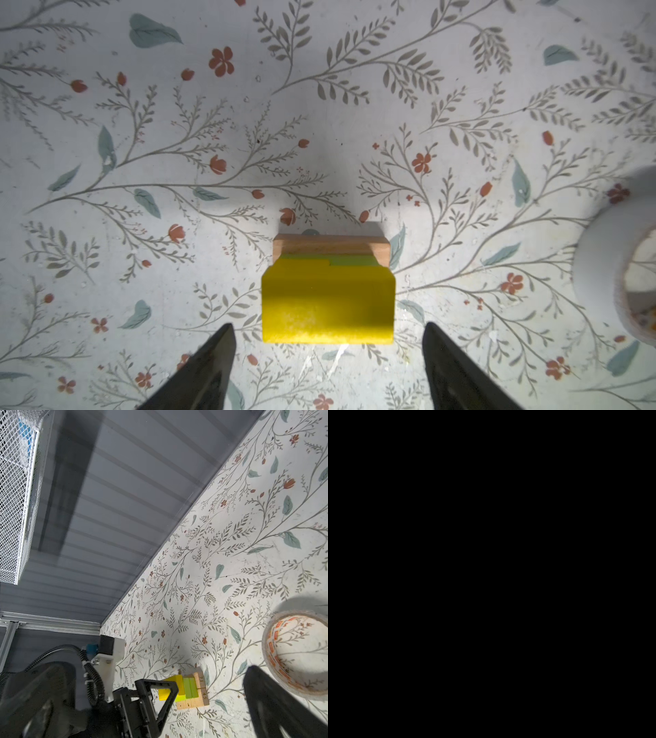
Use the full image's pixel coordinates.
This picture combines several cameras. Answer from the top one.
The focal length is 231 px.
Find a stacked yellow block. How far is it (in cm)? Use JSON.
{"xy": [328, 305], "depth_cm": 10.2}
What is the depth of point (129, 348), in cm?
17.0
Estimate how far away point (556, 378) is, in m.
0.177
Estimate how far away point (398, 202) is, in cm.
15.9
